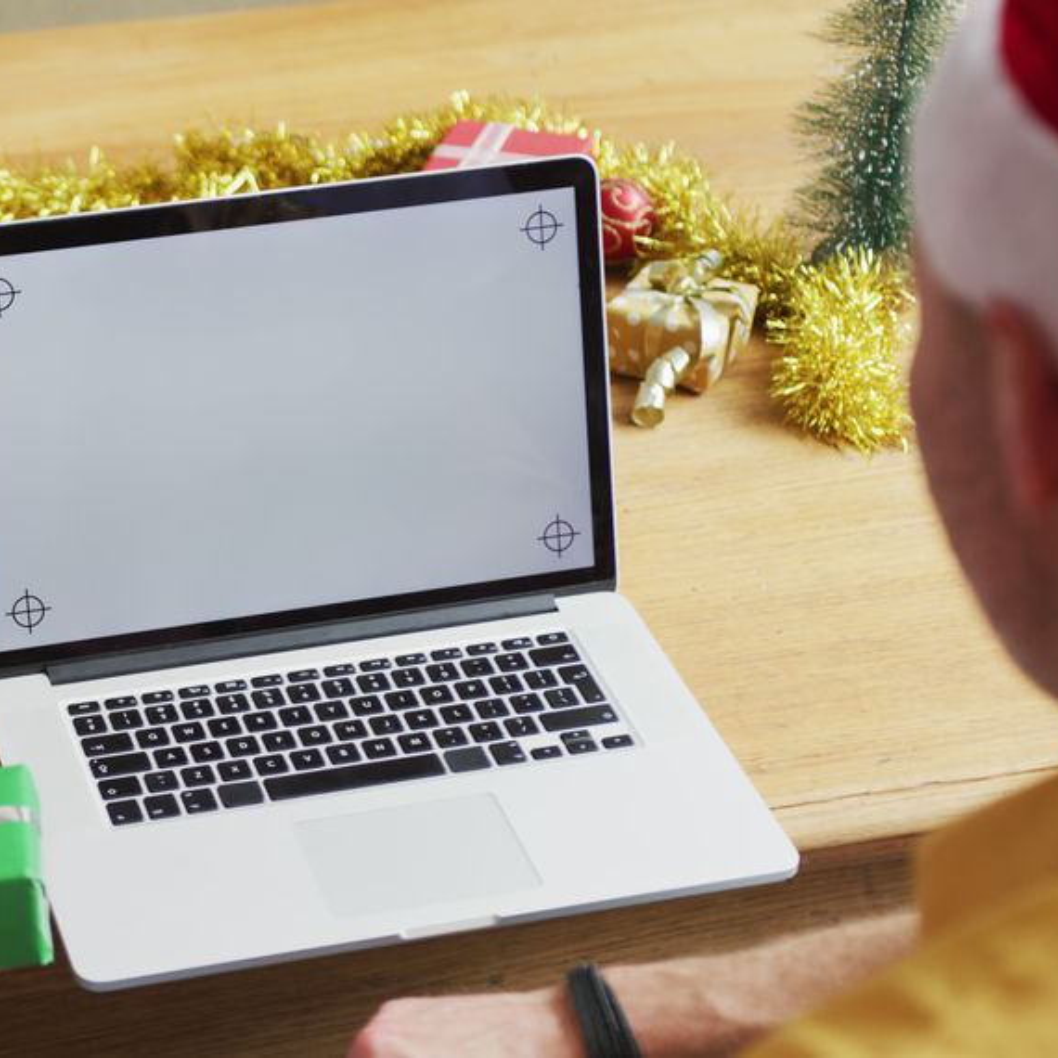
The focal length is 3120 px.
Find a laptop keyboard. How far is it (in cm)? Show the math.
Position in the image: (346, 728)
Opposite edges: (84, 756), (606, 696)
Size in the image = sqrt((606 - 84)^2 + (756 - 696)^2) = 525 px
True size: about 24.4 cm
Distance = focal length * true size / size in the image = 3120 * 24.4 / 525 = 145.0 cm
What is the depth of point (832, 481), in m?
1.637
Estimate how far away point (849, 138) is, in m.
1.784
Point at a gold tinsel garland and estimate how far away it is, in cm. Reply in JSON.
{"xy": [244, 162], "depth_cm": 188.9}
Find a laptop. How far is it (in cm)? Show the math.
Position in the image: (318, 574)
Opposite edges: (119, 212), (509, 923)
Size in the image = sqrt((509 - 119)^2 + (923 - 212)^2) = 811 px
True size: about 38.5 cm
Distance = focal length * true size / size in the image = 3120 * 38.5 / 811 = 148.1 cm
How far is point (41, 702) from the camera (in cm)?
147.0
